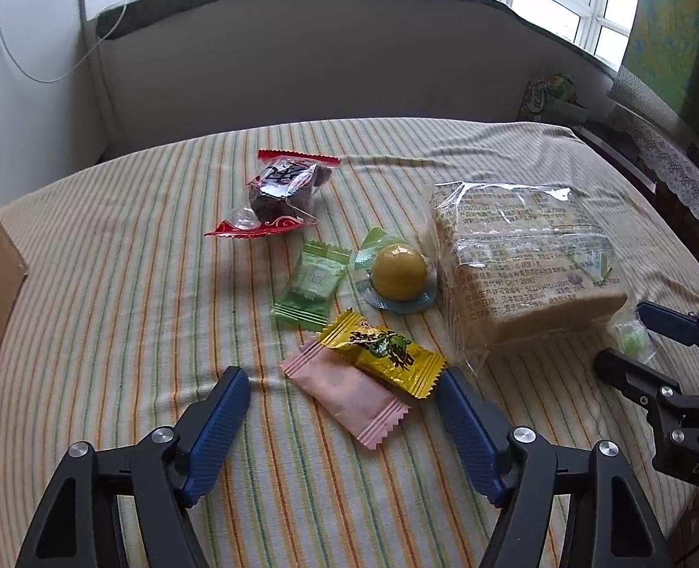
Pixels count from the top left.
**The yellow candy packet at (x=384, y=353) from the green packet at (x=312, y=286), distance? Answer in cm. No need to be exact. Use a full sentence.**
The yellow candy packet at (x=384, y=353) and the green packet at (x=312, y=286) are 5 centimeters apart.

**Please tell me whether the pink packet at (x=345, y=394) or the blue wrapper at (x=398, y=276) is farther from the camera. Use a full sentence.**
When the pink packet at (x=345, y=394) and the blue wrapper at (x=398, y=276) are compared by camera distance, the farther is the blue wrapper.

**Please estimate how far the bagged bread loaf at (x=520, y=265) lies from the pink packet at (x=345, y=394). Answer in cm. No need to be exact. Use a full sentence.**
The Euclidean distance from the bagged bread loaf at (x=520, y=265) to the pink packet at (x=345, y=394) measures 9 centimeters.

